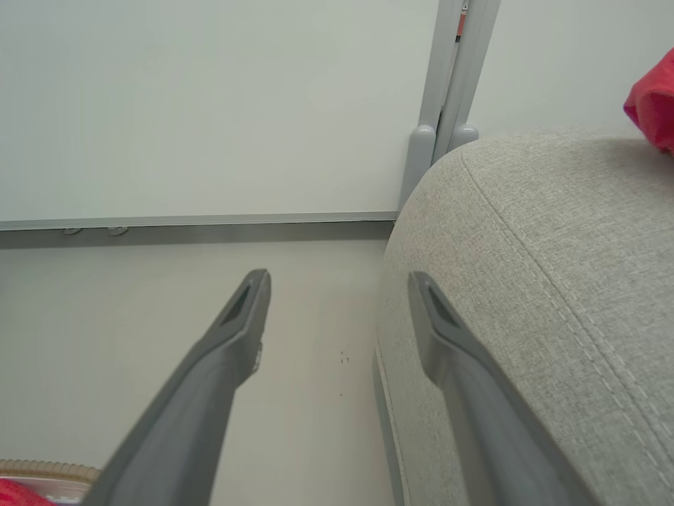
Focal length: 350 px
How far from the wall at (157,106) is the spot at pixel (34,407)? Measure in millimetres.
Answer: Around 464 millimeters, point to point.
How far from the spot at pixel (600,474) is the spot at pixel (431,438)? Measure in millimetres.
Answer: Around 107 millimeters, point to point.
How far from the spot at pixel (167,477) is the spot at pixel (351,32)? Measure in millimetres.
Answer: Around 543 millimeters, point to point.
How far from the spot at pixel (60,79) is the spot at pixel (364,100)? Measure in millimetres.
Answer: Around 439 millimeters, point to point.
Which is more close to camera, the spot at pixel (60,79) or the spot at pixel (600,474)?
Answer: The spot at pixel (600,474), I think.
